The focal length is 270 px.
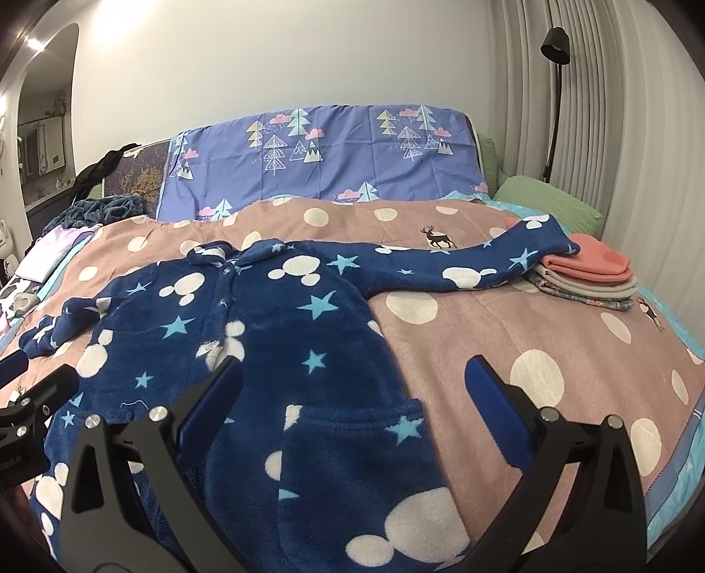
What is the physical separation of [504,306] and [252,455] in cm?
32.8

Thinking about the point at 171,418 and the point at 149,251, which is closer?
the point at 171,418

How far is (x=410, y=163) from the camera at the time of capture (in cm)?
108.1

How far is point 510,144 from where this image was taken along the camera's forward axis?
1183 mm

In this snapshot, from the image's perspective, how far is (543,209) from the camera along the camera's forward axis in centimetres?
81.6

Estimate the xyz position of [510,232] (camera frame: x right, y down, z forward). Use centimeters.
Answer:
(28.0, -8.3, 41.6)

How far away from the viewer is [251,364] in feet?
0.834

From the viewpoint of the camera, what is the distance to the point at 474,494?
0.138 metres

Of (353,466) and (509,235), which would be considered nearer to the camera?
(353,466)

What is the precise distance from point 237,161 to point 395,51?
997 mm

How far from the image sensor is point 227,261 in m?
0.446

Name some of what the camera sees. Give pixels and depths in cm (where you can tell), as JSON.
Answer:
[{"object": "pink polka-dot bedspread", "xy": [551, 353], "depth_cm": 23.6}, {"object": "floor lamp", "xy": [556, 47]}]

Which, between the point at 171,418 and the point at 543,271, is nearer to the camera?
the point at 171,418

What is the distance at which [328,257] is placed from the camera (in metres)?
0.434

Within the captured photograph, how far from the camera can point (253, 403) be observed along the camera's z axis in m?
0.214

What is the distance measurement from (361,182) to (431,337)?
91.6 centimetres

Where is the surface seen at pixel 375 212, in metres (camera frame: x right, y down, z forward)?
(0.064, -0.194, 0.764)

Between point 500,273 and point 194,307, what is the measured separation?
0.442 meters
